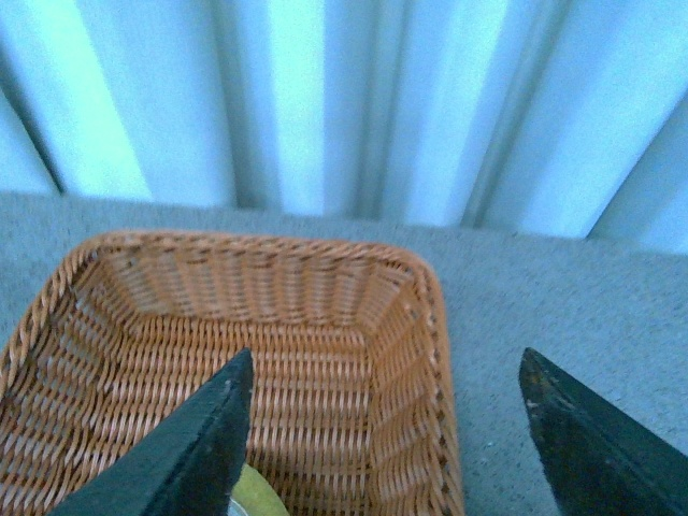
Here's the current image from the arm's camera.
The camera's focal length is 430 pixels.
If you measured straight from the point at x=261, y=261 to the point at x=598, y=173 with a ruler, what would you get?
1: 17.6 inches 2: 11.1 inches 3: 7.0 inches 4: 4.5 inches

2

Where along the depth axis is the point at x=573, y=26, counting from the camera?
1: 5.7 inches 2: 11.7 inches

2

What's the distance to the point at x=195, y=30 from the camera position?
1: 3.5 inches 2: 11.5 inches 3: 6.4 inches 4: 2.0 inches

2

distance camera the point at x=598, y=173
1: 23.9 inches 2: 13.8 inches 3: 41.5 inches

2

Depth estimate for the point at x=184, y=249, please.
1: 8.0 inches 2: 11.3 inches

2

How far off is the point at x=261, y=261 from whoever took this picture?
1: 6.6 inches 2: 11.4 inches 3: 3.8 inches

2

